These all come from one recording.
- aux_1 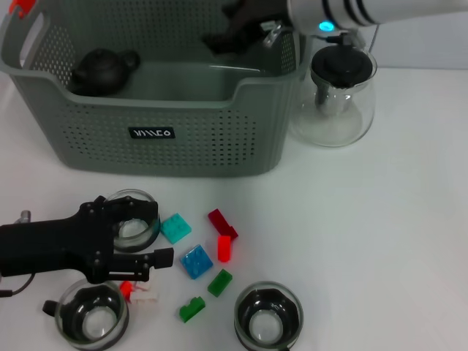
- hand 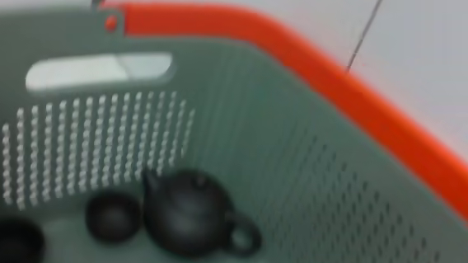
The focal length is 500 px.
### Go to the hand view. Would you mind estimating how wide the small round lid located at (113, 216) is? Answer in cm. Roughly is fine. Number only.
5

